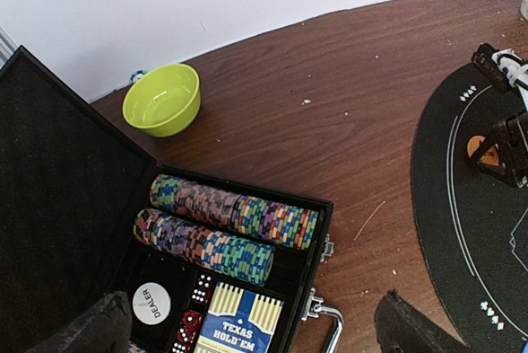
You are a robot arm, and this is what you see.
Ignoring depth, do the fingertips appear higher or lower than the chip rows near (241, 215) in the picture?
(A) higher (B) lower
B
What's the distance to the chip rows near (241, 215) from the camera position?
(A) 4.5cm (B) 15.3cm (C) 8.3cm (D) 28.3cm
D
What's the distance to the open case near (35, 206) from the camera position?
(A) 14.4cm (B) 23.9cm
B
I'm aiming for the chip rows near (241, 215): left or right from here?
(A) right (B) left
B
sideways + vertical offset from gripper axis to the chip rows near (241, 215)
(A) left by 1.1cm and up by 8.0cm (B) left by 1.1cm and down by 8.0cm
B
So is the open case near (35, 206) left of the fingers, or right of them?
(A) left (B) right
A
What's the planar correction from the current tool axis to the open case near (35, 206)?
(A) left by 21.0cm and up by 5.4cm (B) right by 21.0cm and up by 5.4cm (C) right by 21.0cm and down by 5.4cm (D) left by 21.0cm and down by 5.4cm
D
